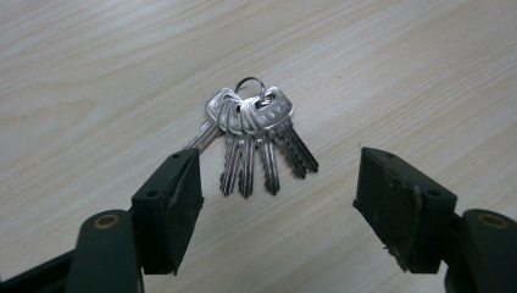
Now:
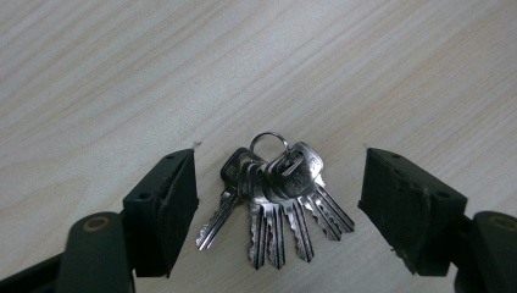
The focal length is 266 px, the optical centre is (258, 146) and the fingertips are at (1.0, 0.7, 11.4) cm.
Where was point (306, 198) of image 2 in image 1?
[275, 133]
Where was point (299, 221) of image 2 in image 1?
[268, 154]
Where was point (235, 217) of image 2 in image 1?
[214, 147]
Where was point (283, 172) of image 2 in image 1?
[258, 109]
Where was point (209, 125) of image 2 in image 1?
[201, 73]
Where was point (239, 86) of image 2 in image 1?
[232, 47]
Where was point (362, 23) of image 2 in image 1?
[342, 13]
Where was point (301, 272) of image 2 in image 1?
[266, 204]
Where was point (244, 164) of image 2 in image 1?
[226, 101]
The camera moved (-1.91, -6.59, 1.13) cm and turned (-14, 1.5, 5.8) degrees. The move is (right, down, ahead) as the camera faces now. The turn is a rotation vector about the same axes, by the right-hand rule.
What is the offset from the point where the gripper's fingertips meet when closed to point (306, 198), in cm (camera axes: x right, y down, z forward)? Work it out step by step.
Same point in image 1: (275, 133)
Lens distortion: small
With the camera's turn undone = (275, 133) rotated by (14, -1.5, -5.8) degrees = (264, 64)
Disparity in y = 64 - 198 = -134 px
Pixels from centre = 64 - 146 = -82 px
Depth = (focal length * move down - pixels from centre * move ahead) / disparity = (266 * (-6.59) - (-82) * 1.13) / (-134) = (-1752.94 - (-92.66)) / (-134) = -1660.28 / (-134) = 12.4 cm
Right of the camera = (x - centre x) * depth / focal length = (306 - 258) * 12.4 / 266 = 2.2 cm
Down from the camera = (y - centre y) * depth / focal length = (198 - 146) * 12.4 / 266 = 2.4 cm
From the fingertips = (right, down, depth) - fingertips = (2.2, 2.4, 12.4) - (1.0, 0.7, 11.4) = (1.2, 1.7, 1.0) cm
Would the fingertips close on that exact spot? no
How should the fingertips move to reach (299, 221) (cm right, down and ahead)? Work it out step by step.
Same point in image 1: (268, 154)
Lens distortion: small
With the camera's turn undone = (268, 154) rotated by (14, -1.5, -5.8) degrees = (259, 88)
Disparity in y = 88 - 221 = -133 px
Pixels from centre = 88 - 146 = -58 px
Depth = (focal length * move down - pixels from centre * move ahead) / disparity = (266 * (-6.59) - (-58) * 1.13) / (-133) = (-1752.94 - (-65.54)) / (-133) = -1687.4 / (-133) = 12.7 cm
Right of the camera = (x - centre x) * depth / focal length = (299 - 258) * 12.7 / 266 = 2.0 cm
Down from the camera = (y - centre y) * depth / focal length = (221 - 146) * 12.7 / 266 = 3.6 cm
From the fingertips = (right, down, depth) - fingertips = (2.0, 3.6, 12.7) - (1.0, 0.7, 11.4) = (1.0, 2.9, 1.3) cm
Would the fingertips close on that exact spot? no
